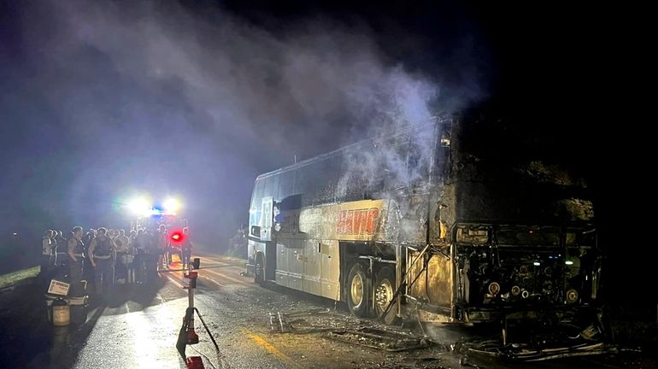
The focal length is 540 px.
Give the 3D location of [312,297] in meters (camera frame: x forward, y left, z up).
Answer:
(14.88, 0.46, -3.15)

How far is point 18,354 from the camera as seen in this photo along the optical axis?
7723mm

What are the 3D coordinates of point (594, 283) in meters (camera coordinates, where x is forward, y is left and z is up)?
(8.23, -4.08, -1.52)

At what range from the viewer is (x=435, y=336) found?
8.73 m

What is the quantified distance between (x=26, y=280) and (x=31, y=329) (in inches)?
411

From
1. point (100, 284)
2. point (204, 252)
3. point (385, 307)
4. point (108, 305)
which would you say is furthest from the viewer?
point (204, 252)

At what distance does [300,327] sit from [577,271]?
4704mm

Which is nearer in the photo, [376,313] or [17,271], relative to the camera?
[376,313]

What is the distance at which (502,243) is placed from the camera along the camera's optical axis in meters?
7.85

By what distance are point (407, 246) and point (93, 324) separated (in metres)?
6.11

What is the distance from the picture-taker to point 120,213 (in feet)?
176

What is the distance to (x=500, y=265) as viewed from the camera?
308 inches

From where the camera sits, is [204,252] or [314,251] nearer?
[314,251]

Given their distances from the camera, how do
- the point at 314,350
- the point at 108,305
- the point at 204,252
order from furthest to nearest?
1. the point at 204,252
2. the point at 108,305
3. the point at 314,350

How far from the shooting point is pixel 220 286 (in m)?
16.9

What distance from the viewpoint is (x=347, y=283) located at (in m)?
11.6

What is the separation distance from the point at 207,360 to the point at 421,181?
422 centimetres

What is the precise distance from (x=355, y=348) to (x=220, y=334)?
250 centimetres

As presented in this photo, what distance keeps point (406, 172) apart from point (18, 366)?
639cm

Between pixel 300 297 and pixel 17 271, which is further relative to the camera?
pixel 17 271

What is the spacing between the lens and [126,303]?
13.2 m

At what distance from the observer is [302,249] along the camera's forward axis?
46.1 ft

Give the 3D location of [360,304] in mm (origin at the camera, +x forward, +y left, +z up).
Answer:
(10828, -631, -2429)
